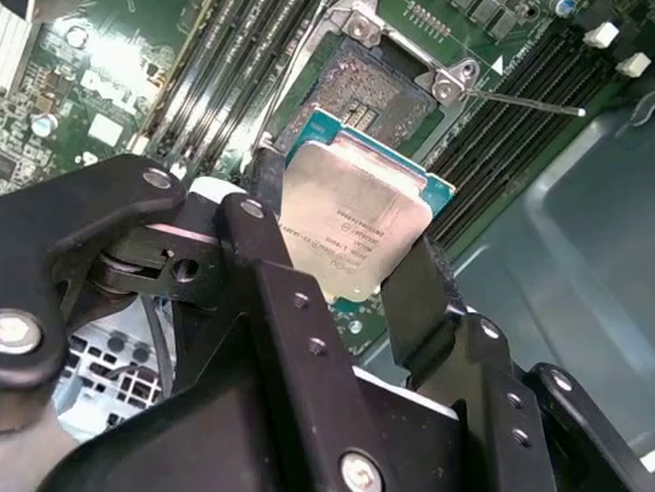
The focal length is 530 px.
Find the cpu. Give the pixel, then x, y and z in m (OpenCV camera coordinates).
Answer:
(365, 212), at (0.010, -0.009, 0.146)

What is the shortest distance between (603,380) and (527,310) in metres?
0.052

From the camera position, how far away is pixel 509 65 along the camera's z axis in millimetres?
236

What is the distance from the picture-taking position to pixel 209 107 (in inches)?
9.41

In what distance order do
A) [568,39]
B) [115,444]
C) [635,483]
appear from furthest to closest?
[568,39] → [635,483] → [115,444]

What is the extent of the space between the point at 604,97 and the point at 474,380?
0.644 ft

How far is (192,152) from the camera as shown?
248 mm

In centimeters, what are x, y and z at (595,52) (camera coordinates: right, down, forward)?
(11.3, -8.1, 22.9)

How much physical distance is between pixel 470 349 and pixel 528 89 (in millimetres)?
168

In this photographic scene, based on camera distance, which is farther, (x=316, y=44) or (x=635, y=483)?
(x=316, y=44)

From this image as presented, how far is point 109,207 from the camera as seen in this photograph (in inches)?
3.50

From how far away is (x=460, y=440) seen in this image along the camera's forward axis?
0.289 feet

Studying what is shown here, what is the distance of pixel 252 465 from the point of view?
0.063 m

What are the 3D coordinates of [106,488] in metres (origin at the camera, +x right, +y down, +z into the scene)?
(-0.022, 0.025, 0.052)

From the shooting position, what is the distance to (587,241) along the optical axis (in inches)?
8.74

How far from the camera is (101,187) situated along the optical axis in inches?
3.64

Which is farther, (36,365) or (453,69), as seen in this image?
(453,69)
